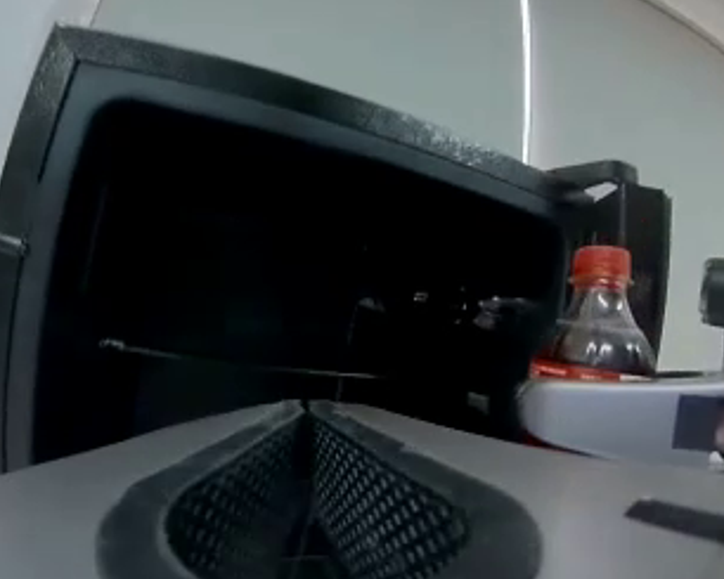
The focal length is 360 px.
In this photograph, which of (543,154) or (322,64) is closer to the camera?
(322,64)

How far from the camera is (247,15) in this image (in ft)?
3.262

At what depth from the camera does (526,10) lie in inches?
45.69

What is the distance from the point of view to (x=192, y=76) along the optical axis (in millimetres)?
134

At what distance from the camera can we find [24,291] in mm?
113

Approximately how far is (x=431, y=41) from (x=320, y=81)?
454 millimetres

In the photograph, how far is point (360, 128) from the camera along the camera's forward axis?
0.570ft

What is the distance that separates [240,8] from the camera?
0.987 metres

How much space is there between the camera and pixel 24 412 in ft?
0.385

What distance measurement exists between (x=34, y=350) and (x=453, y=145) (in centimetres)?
24.3

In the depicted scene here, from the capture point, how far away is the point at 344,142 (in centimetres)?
17.0

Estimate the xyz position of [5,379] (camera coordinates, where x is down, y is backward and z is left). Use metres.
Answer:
(0.048, -0.112, 0.152)

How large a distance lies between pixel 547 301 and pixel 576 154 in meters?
1.294

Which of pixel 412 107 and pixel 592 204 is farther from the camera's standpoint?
pixel 412 107

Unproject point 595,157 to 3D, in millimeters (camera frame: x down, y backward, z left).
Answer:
(-482, -1256, -937)

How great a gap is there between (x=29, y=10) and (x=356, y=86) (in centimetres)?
123.6

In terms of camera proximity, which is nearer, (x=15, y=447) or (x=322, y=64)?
(x=15, y=447)

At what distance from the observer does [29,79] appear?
71.4 cm

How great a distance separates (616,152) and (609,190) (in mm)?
1408

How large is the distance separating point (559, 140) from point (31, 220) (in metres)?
1.524

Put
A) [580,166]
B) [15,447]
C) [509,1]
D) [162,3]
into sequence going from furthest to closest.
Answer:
[509,1] → [162,3] → [580,166] → [15,447]

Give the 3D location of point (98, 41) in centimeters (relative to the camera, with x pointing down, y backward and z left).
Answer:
(-11.2, -11.0, 11.9)

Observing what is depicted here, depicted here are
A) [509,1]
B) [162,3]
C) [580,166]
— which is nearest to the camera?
[580,166]
